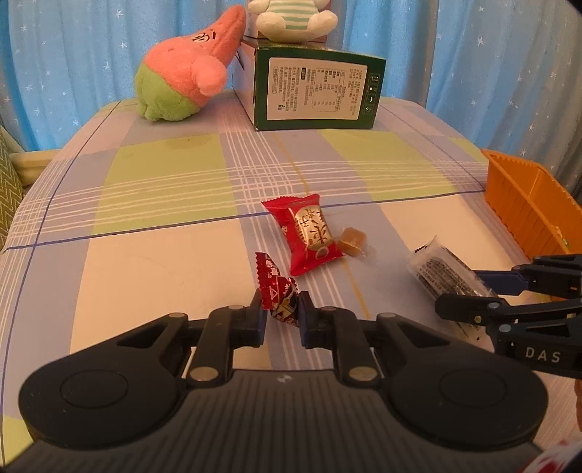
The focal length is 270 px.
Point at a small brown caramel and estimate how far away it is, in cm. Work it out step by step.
Position in the image: (352, 241)
Edge pixels: (347, 255), (358, 229)
Span in the image = sqrt((358 - 347)^2 + (255 - 229)^2) = 28 px
True span: about 2.5 cm
Distance = focal length * true span / span in the image = 270 * 2.5 / 28 = 24.1 cm
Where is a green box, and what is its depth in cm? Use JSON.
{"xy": [315, 91], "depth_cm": 36.0}
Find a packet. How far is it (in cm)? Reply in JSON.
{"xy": [443, 273], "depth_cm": 17.3}
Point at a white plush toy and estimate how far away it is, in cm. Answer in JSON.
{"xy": [291, 19], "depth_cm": 29.5}
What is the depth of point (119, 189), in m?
0.265
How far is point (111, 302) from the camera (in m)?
0.174
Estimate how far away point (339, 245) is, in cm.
23.0
